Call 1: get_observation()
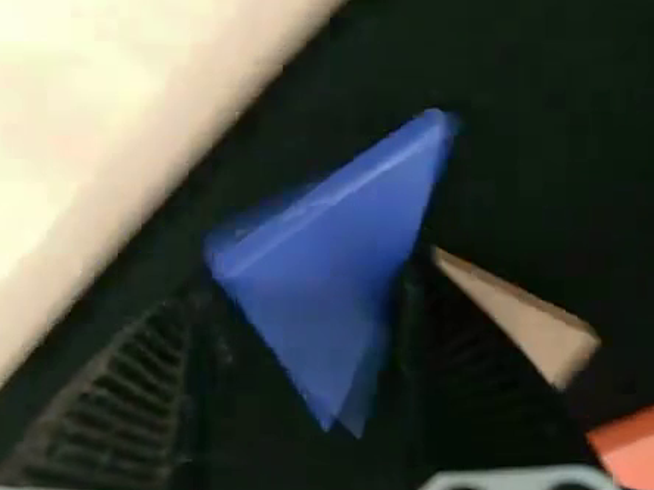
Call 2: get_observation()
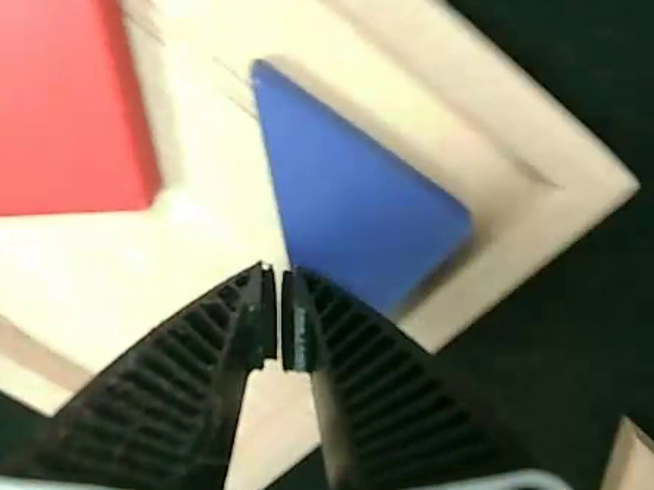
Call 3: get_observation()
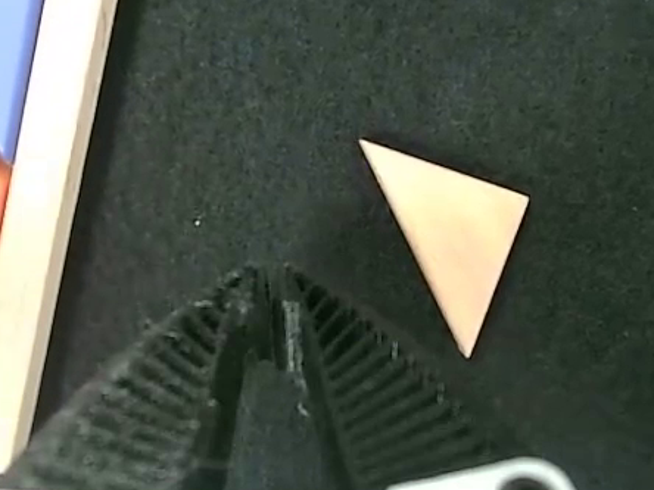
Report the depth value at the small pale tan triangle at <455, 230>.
13.3 cm
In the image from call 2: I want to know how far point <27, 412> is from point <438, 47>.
12.5 cm
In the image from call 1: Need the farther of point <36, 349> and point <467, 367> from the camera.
point <36, 349>
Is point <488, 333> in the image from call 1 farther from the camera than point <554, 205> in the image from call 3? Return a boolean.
false
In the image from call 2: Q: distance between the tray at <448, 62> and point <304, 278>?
4.7 cm
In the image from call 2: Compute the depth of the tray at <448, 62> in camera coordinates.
10.7 cm
